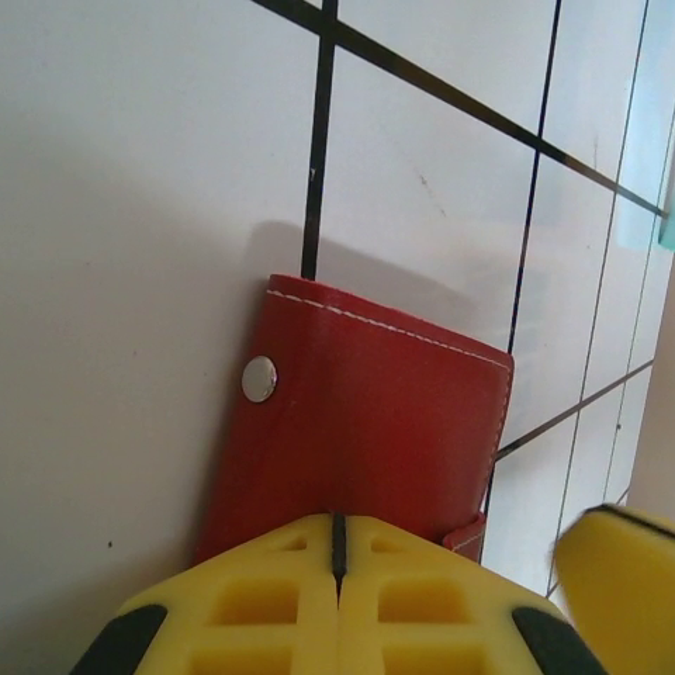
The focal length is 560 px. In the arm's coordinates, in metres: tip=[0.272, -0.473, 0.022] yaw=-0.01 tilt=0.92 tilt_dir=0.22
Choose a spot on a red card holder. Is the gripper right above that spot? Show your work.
Red card holder: pixel (380, 421)
Spot straight below the gripper: (276, 513)
Offset right in the picture ≈ 0.012 m
Offset up in the picture ≈ 0.019 m
Picture right, in the arm's axes = (cos(yaw), sin(yaw)) = (cos(-0.01), sin(-0.01)) = (1.000, -0.010)
Picture up, in the arm's axes = (-sin(yaw), cos(yaw)) = (0.010, 1.000)
Move = offset right · picture right + offset up · picture up = 0.012 · (1.000, -0.010) + 0.019 · (0.010, 1.000) = (0.012, 0.019) m
Goal = tip + move = (0.272, -0.473) + (0.012, 0.019) = (0.284, -0.454) m
Length of the move = √(0.012² + 0.019²) = 0.022 m
Lined up (within 0.02 m)? 0.022 ≥ 0.02, so no
